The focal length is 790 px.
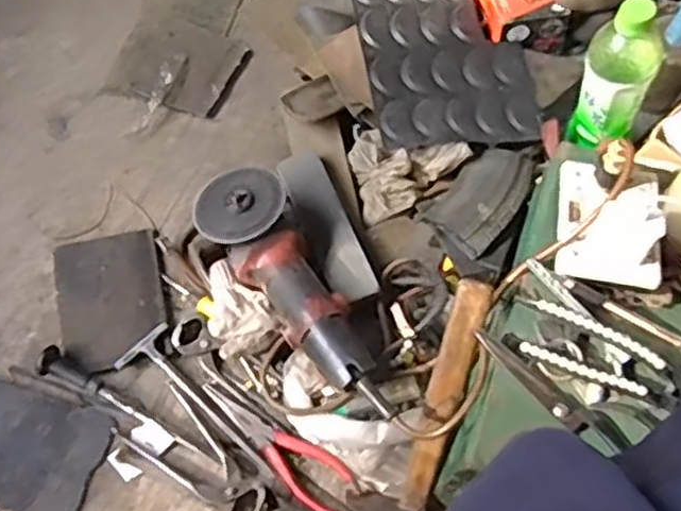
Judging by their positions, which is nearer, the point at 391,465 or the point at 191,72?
the point at 391,465

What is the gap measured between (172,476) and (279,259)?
228mm

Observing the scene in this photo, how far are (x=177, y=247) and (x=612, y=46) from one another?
462mm

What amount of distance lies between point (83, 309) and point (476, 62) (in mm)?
495

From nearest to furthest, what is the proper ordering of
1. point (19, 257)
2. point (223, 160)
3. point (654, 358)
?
point (654, 358) → point (19, 257) → point (223, 160)

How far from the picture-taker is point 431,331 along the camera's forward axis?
2.504 feet

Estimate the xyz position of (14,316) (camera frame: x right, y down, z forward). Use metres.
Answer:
(-0.330, 0.061, 0.773)

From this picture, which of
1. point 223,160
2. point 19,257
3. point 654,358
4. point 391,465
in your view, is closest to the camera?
point 654,358

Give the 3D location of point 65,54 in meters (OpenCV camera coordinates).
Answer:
(-0.320, -0.234, 0.905)

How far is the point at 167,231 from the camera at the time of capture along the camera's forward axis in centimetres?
83.4

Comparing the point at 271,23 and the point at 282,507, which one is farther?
the point at 271,23

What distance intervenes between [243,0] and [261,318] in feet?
1.394

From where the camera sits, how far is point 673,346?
26.23 inches

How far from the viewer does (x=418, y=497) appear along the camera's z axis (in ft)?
2.313

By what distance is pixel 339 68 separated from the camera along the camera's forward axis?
86.7 cm

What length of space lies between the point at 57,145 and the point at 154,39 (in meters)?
0.175

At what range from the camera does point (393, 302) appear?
767 millimetres

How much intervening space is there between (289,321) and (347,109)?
0.889ft

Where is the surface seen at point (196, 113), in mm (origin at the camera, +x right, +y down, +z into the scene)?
(-165, -162, 894)

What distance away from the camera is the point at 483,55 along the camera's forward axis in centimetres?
88.2

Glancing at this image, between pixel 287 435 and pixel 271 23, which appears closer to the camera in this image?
pixel 287 435

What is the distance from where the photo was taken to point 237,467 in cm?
73.4

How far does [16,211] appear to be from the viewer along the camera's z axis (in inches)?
32.26
